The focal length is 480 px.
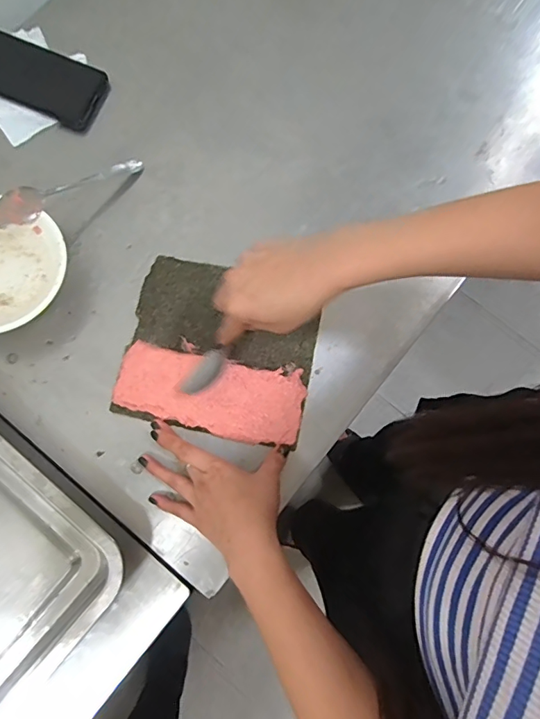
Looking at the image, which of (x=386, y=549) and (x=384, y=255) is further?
(x=386, y=549)

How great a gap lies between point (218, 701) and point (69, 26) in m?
1.311

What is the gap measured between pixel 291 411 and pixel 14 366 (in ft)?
0.960

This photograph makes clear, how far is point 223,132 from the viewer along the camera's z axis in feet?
1.883

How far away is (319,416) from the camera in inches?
19.51

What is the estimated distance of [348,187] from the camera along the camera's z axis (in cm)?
56.5

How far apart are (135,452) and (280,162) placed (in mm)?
372

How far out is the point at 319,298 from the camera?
351mm

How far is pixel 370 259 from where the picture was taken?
337mm

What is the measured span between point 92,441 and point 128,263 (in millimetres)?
197

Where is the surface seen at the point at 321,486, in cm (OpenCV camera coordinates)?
(13.6, 33.7, 125.9)

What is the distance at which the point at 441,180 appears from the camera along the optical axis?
1.828 feet

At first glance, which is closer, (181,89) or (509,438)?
(509,438)

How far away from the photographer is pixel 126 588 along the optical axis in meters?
0.455

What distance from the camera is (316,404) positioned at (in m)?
0.498

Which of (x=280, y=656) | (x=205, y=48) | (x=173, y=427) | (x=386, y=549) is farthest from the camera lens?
(x=205, y=48)

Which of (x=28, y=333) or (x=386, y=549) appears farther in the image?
(x=28, y=333)

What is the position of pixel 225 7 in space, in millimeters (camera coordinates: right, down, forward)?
(-56, -436, 607)

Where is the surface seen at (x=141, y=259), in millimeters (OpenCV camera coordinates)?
(-144, -111, 529)

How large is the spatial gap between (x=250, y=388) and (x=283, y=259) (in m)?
0.171

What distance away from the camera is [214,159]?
567mm

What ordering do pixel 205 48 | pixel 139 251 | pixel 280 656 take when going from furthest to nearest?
pixel 205 48 → pixel 139 251 → pixel 280 656

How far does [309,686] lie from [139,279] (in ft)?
1.337
